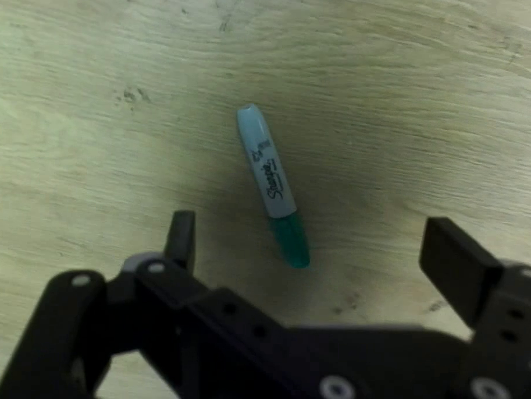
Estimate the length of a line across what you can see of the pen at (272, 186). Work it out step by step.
Physical span ≈ 2.1 cm
Edges: (260, 191), (287, 182)
Span in pixels = sqrt((287 - 260)^2 + (191 - 182)^2) = 28 px
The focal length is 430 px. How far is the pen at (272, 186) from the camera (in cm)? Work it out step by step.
Depth = focal length * physical span / span in pixels = 430 * 2.1 / 28 = 32.2 cm
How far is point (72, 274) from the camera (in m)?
0.11
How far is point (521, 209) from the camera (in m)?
0.32
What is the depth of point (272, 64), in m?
0.28
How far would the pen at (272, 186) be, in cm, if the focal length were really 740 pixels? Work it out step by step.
Depth = focal length * physical span / span in pixels = 740 * 2.1 / 28 = 55.5 cm
